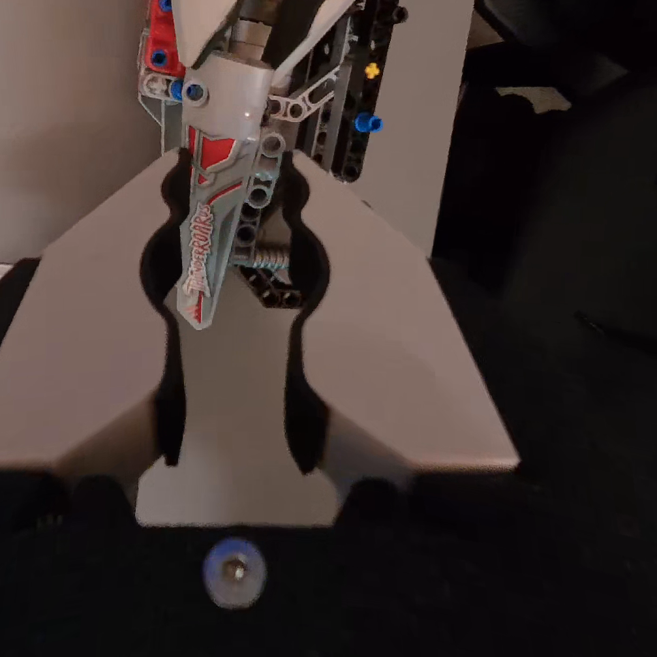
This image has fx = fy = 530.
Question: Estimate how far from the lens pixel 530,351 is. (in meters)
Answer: 0.087 m.

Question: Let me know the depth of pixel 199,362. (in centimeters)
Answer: It's roughly 23.0 cm from the lens.

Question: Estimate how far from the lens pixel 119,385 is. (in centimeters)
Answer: Its depth is about 7.2 cm.

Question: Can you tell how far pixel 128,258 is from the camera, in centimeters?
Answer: 9.0 cm, roughly.

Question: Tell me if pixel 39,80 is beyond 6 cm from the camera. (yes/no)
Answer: Yes.

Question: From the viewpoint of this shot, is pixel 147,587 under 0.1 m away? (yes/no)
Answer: Yes.

